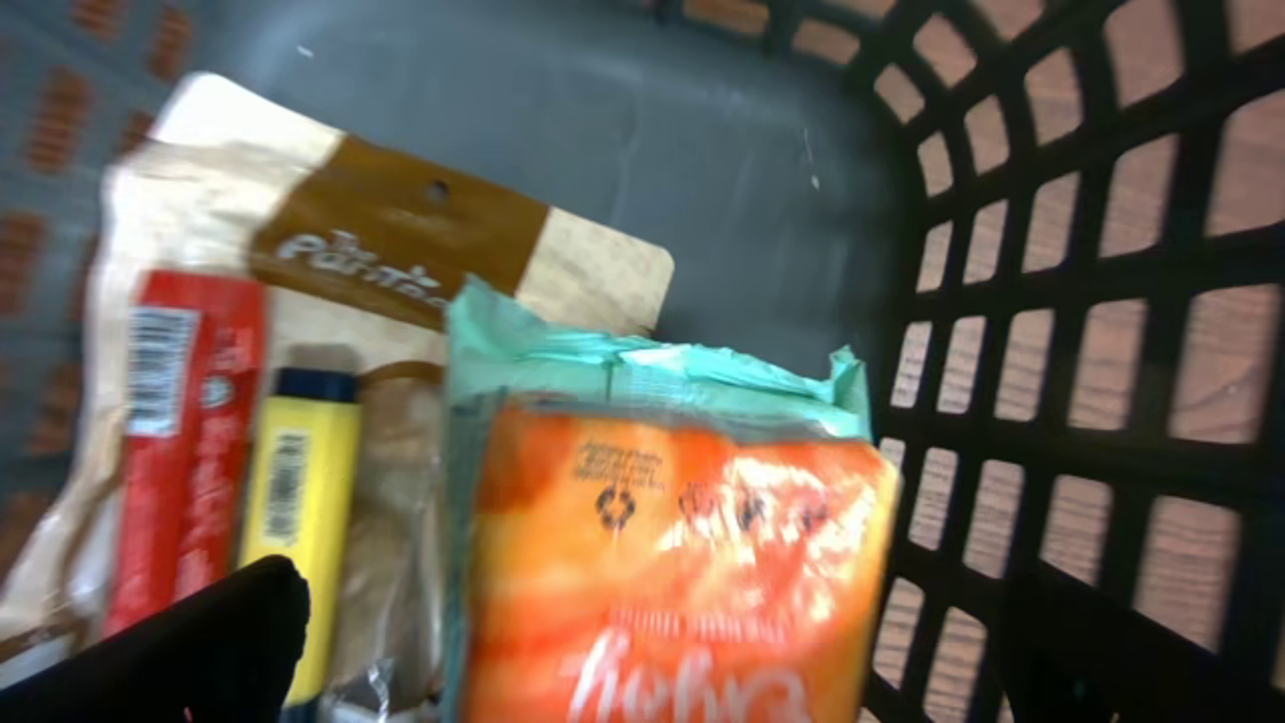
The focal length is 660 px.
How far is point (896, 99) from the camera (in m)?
0.202
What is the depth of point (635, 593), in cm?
7.8
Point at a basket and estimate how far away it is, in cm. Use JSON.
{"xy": [948, 191], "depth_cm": 19.5}
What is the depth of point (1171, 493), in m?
0.111
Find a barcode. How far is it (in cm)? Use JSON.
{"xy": [163, 328], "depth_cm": 16.6}
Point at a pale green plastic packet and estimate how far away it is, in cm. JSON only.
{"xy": [515, 352], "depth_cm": 11.0}
